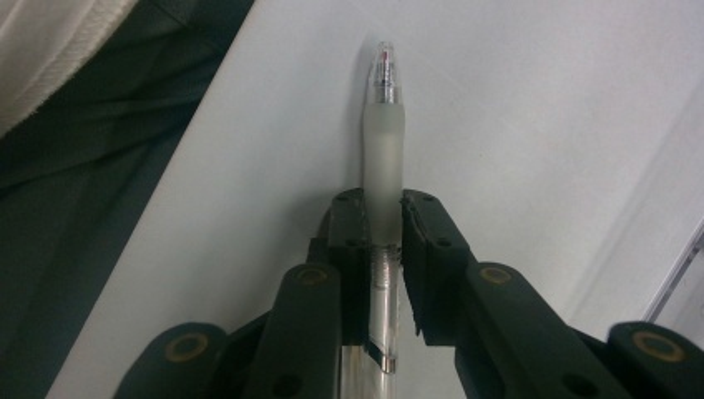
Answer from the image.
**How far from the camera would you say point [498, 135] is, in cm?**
12.0 centimetres

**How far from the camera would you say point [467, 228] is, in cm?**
12.3 centimetres

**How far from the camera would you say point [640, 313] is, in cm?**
15.4 centimetres

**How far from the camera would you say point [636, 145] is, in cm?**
13.6 centimetres

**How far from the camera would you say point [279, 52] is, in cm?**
9.7 centimetres

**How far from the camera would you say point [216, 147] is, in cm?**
9.7 centimetres

